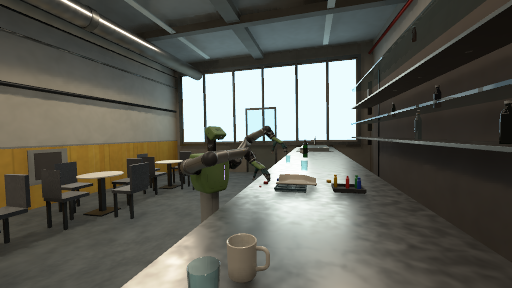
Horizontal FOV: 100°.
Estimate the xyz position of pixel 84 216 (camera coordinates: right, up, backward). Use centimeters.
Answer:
(-324.4, -137.2, -408.6)

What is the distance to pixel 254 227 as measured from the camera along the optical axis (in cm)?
86.8

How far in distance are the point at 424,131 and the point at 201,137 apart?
25.364 feet

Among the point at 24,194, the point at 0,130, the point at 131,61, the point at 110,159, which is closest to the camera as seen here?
the point at 24,194

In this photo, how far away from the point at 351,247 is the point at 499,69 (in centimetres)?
229.7

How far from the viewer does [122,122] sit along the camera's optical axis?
679.7cm

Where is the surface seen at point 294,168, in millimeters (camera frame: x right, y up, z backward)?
(421, -268, -2362)

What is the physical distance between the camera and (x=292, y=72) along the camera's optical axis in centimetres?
811.7

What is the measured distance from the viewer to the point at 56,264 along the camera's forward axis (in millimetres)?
2534

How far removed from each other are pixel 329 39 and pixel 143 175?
6.85 metres

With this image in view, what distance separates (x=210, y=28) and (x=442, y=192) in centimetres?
599.3

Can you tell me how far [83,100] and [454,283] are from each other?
7.30 m

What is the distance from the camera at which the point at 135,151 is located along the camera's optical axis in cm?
726.5

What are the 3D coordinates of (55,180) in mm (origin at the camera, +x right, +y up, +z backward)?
(-3185, -580, -3431)

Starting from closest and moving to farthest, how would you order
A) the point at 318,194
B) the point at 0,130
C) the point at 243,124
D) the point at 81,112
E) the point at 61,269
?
the point at 318,194, the point at 61,269, the point at 0,130, the point at 81,112, the point at 243,124

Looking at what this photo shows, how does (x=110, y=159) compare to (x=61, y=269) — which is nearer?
(x=61, y=269)

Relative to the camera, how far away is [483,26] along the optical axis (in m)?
1.32

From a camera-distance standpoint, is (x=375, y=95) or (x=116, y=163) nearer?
(x=375, y=95)

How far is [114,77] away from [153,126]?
2.13 m

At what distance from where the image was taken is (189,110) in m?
9.28

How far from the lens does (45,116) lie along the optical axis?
483.8cm

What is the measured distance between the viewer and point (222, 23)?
18.705 feet

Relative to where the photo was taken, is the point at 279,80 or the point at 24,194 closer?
the point at 24,194
